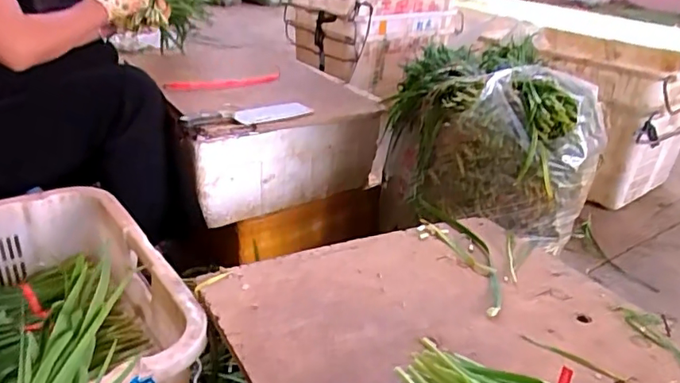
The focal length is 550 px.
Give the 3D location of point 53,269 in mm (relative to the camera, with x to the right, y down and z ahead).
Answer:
(-465, 127, 888)

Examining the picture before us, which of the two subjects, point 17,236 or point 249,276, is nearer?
point 249,276

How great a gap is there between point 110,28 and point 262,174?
55.1 centimetres

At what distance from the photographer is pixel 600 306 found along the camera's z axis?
28.50 inches

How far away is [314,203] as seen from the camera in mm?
1301

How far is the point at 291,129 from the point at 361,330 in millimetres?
569

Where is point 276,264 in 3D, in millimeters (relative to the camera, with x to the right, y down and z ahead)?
(-87, 99, 742)

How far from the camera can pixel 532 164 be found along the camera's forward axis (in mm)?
950

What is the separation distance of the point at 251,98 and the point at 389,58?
998 mm

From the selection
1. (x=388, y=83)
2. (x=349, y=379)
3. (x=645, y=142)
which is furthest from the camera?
(x=388, y=83)

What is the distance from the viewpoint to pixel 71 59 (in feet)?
3.62

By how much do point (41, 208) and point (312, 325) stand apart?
1.738ft

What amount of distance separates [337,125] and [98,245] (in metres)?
0.52

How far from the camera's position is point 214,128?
103.8 cm

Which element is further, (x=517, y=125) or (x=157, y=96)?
(x=157, y=96)

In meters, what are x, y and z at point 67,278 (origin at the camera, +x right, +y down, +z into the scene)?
(-0.440, 0.141, 0.884)

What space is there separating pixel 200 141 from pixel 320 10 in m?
1.01

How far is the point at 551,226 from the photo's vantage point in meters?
1.03

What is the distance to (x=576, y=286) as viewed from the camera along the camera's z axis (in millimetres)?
766

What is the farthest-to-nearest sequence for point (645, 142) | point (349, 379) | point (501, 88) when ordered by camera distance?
point (645, 142) → point (501, 88) → point (349, 379)

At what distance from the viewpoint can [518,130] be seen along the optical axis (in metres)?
0.96

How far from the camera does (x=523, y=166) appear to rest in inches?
37.81
